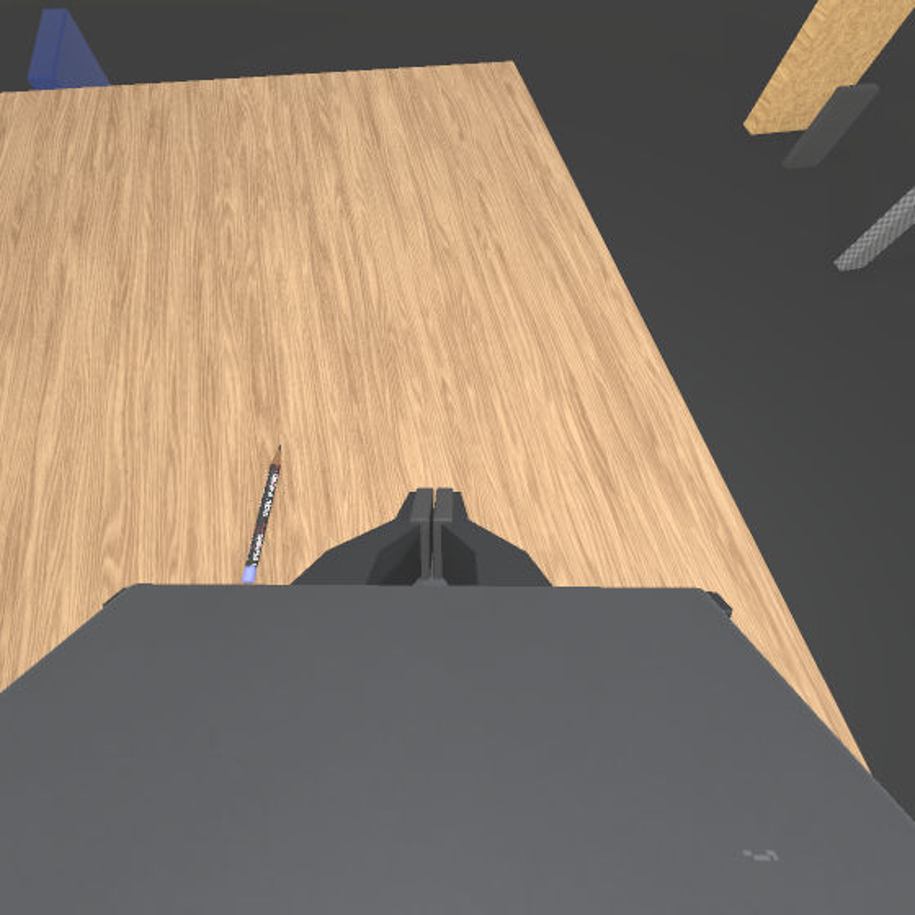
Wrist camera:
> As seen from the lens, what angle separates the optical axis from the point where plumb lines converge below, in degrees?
23 degrees
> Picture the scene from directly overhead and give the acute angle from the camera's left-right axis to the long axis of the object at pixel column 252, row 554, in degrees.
87 degrees
